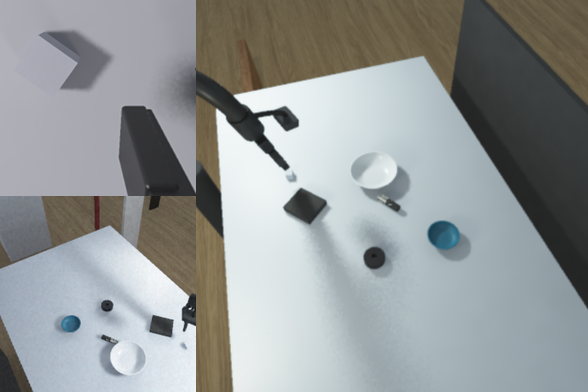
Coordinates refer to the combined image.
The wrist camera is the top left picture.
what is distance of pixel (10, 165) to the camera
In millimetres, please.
238 millimetres
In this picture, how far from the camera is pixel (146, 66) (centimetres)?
22.4 centimetres
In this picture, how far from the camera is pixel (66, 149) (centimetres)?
23.5 centimetres
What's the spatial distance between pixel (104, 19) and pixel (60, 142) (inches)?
2.7 inches
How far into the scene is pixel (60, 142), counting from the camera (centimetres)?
23.4 centimetres
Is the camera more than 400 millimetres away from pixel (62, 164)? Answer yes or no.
No
